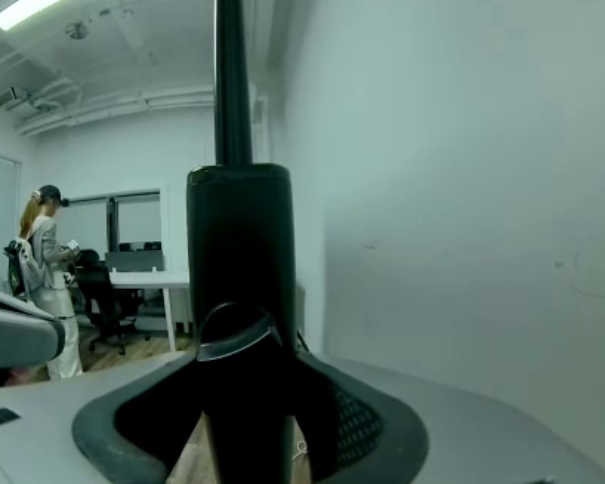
Operator: Looking at this photo, is the point at (407, 96) or the point at (144, 243) farther from where the picture was taken?
Robot: point at (144, 243)
Operator: For the log: distance between the point at (193, 117) and the point at (407, 96)? (Unit: meters) Digits only.
Robot: 2.6
Operator: The point at (298, 82) farther than the point at (448, 253) by? (Unit: meters) Digits only.
Robot: 1.3
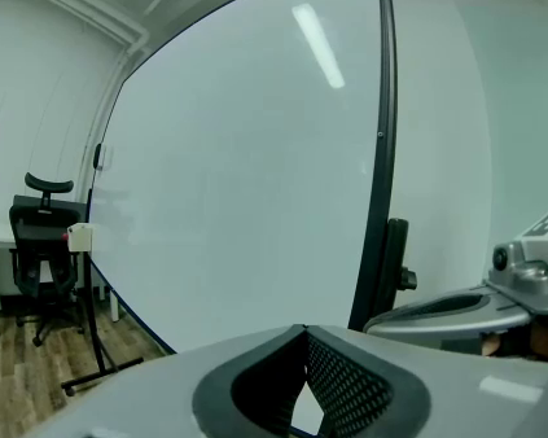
Operator: Looking at this photo, is the point at (165, 140) or the point at (144, 105) farther from where the picture was taken?
Robot: point at (144, 105)
Operator: For the log: distance between the point at (204, 196) and the point at (422, 130)? (Unit: meters) Digits only.
Robot: 0.8
